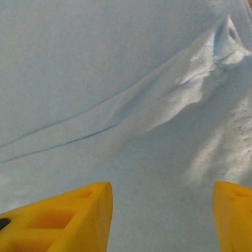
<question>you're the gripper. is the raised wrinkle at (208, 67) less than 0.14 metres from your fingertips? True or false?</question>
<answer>True.</answer>
